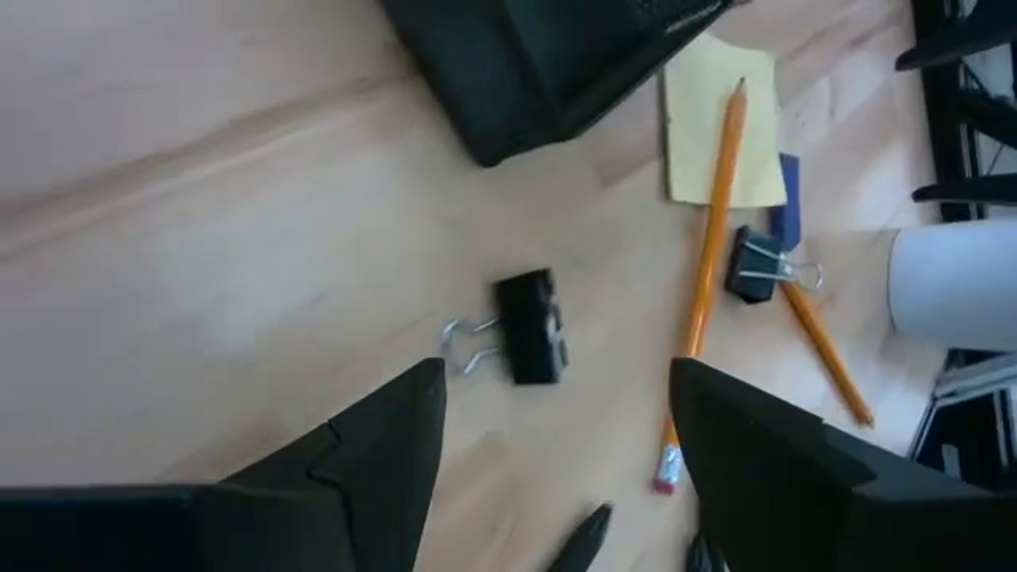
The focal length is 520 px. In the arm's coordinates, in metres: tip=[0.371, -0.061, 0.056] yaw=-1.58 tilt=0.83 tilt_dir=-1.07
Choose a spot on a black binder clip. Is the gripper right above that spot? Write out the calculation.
Black binder clip: pixel (528, 320)
Going straight down, the gripper lands at: (437, 362)
Error right in the picture ≈ 0.027 m
Error up in the picture ≈ 0.011 m
Picture right, in the arm's axes = (cos(yaw), sin(yaw)) = (cos(-1.58), sin(-1.58)) = (-0.009, -1.000)
Picture up, in the arm's axes = (-sin(yaw), cos(yaw)) = (1.000, -0.009)
Move = error right × picture right + error up × picture up = 0.027 × (-0.009, -1.000) + 0.011 × (1.000, -0.009) = (0.011, -0.027) m
Goal = tip + move = (0.371, -0.061) + (0.011, -0.027) = (0.382, -0.088) m
Distance to move = √(0.011² + (-0.027)²) = 0.029 m
Lined up (within 0.02 m)? 0.029 ≥ 0.02, so no
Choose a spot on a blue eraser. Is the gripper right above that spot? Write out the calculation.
Blue eraser: pixel (785, 215)
Going straight down, the gripper lands at: (437, 362)
Error right in the picture ≈ 0.200 m
Error up in the picture ≈ 0.060 m
Picture right, in the arm's axes = (cos(yaw), sin(yaw)) = (cos(-1.58), sin(-1.58)) = (-0.009, -1.000)
Picture up, in the arm's axes = (-sin(yaw), cos(yaw)) = (1.000, -0.009)
Move = error right × picture right + error up × picture up = 0.200 × (-0.009, -1.000) + 0.060 × (1.000, -0.009) = (0.058, -0.201) m
Goal = tip + move = (0.371, -0.061) + (0.058, -0.201) = (0.429, -0.262) m
Distance to move = √(0.058² + (-0.201)²) = 0.209 m
Lined up (within 0.02 m)? 0.209 ≥ 0.02, so no
